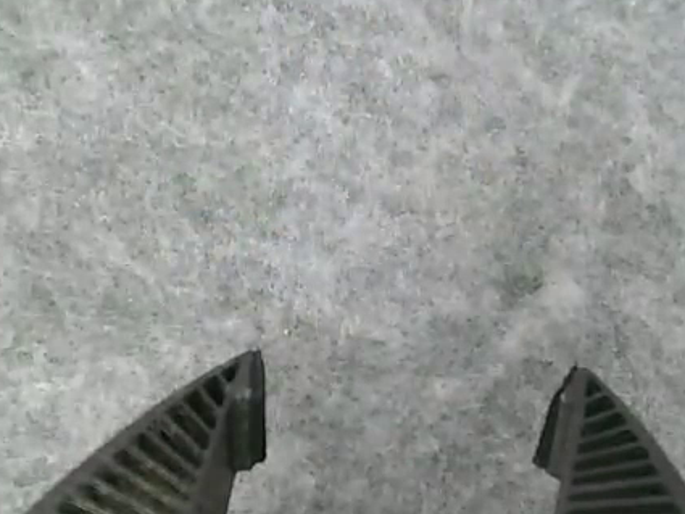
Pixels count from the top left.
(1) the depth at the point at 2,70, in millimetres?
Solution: Its depth is about 158 millimetres.
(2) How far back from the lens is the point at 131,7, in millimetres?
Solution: The depth is 168 millimetres.
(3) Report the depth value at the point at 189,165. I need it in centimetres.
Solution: 16.2 centimetres or so.
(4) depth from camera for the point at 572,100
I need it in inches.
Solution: 7.4 inches or so.
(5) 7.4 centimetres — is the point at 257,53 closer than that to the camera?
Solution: Nope.
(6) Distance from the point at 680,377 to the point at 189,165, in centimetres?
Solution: They're about 12.6 centimetres apart.
